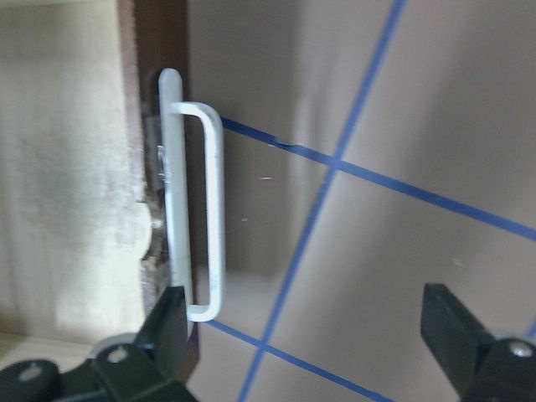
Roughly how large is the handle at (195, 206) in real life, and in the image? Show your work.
True size ≈ 16.2 cm
Opposite edges: (190, 102), (202, 321)
Size in the image = sqrt((202 - 190)^2 + (321 - 102)^2) = 219 px
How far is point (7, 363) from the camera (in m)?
0.355
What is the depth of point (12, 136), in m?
0.328
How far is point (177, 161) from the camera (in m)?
0.266
